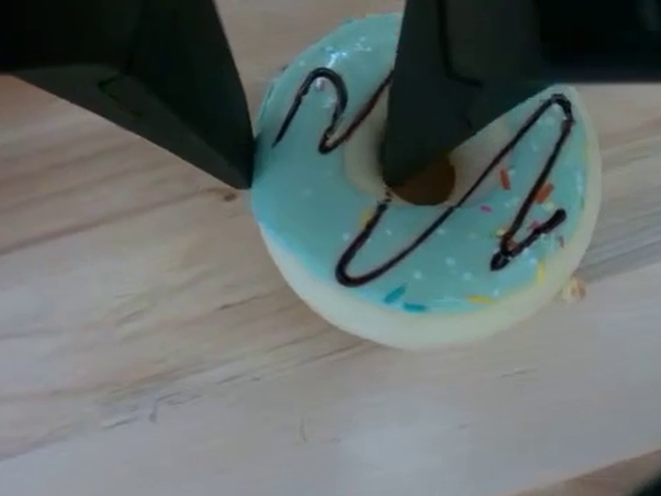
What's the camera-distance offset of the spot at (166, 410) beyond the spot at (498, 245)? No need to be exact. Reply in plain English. 28 millimeters.
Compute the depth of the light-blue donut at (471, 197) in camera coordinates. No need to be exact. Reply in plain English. About 97 millimeters from the camera.
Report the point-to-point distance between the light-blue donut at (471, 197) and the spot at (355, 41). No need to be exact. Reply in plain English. Looks like 46 millimeters.
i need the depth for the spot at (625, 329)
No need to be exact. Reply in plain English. It's roughly 116 millimeters from the lens.
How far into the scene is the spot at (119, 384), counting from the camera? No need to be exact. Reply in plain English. The spot at (119, 384) sits about 123 millimeters away.
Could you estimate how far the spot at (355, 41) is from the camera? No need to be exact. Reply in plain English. Approximately 106 millimeters.
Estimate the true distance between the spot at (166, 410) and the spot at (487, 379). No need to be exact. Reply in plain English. About 84 millimeters, straight-line.
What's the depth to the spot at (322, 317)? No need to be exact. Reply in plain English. I'd estimate 123 millimeters.
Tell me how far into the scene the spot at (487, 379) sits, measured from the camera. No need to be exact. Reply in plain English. Maybe 116 millimeters.
